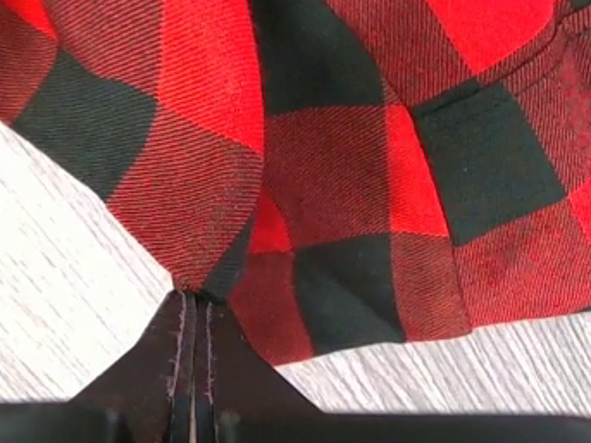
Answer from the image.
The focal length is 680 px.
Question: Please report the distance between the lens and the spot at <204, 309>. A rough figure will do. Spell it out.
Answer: thirteen centimetres

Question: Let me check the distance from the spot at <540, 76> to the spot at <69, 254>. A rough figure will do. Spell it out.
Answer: fourteen centimetres

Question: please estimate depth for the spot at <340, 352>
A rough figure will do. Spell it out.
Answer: twenty-two centimetres

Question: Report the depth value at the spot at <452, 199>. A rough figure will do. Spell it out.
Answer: twenty centimetres

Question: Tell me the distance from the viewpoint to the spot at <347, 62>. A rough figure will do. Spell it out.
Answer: eighteen centimetres

